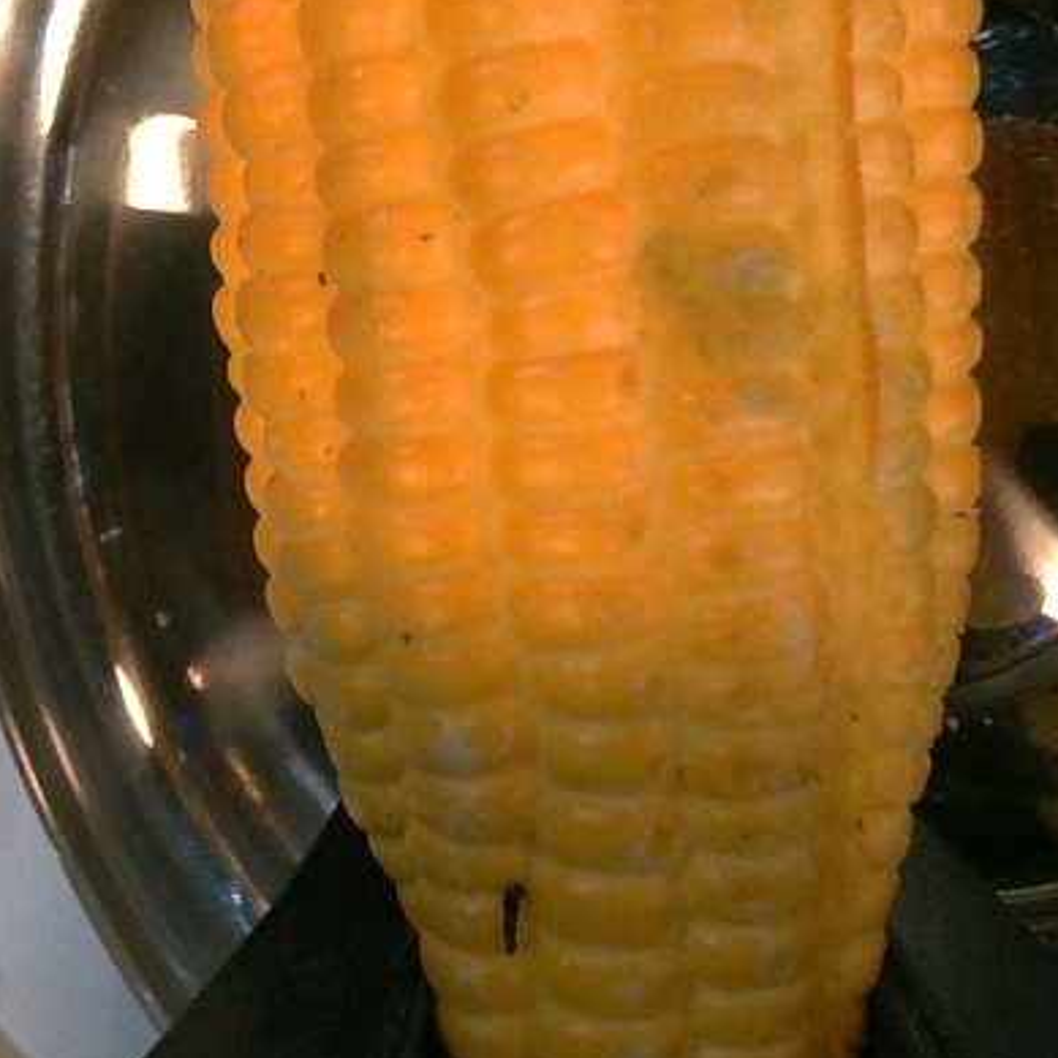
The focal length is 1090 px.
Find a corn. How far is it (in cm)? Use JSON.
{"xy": [588, 74], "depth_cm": 5.6}
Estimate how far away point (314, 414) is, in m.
0.063
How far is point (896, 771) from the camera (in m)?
0.063
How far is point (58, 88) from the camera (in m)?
0.162
